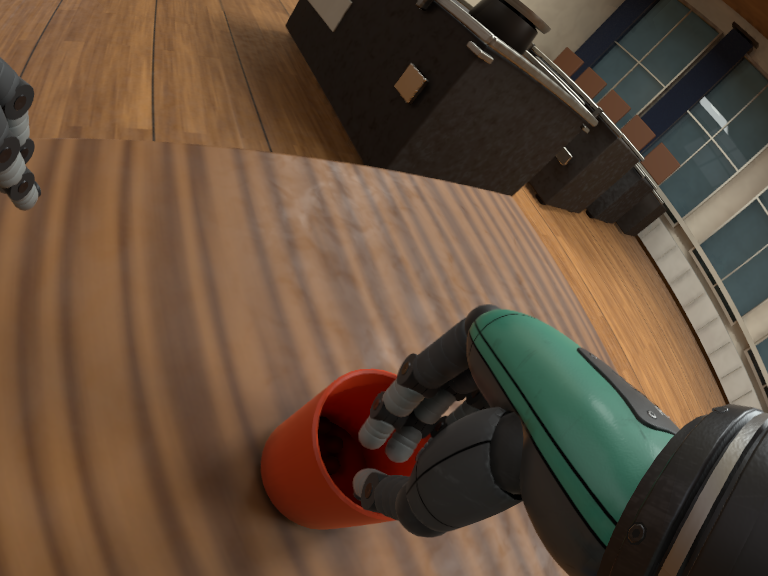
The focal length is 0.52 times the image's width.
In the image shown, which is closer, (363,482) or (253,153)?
(363,482)

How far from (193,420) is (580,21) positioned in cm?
758.0

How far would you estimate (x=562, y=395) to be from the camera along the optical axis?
8.4 centimetres

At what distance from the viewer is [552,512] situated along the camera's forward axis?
6.7 centimetres

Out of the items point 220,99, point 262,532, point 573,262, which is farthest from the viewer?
point 573,262

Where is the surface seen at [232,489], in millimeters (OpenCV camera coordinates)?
(-102, 136, 232)

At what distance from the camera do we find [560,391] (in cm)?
8.5

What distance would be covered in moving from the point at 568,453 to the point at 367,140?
1.918 metres

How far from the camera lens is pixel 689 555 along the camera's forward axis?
37 millimetres

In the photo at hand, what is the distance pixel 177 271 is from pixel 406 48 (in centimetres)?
170.8

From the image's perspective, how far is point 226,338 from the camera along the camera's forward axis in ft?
0.965

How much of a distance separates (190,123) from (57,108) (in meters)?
0.588

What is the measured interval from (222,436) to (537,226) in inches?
118.90

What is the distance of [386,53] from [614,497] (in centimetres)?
200.9

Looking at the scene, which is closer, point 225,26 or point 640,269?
point 225,26

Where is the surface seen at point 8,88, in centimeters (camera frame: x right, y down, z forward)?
(-14.0, -7.4, 8.7)

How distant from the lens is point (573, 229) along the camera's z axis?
349.2cm

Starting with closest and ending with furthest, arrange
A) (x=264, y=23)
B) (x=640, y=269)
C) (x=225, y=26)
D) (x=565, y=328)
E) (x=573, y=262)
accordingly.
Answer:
(x=565, y=328) → (x=225, y=26) → (x=264, y=23) → (x=573, y=262) → (x=640, y=269)

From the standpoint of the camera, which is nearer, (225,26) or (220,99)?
(220,99)

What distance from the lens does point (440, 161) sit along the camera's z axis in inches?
73.35

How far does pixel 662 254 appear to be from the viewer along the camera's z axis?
5102mm

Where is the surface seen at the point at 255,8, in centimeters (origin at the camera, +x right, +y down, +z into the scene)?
(-103.7, -225.5, 254.6)

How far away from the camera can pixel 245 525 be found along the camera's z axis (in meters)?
0.222
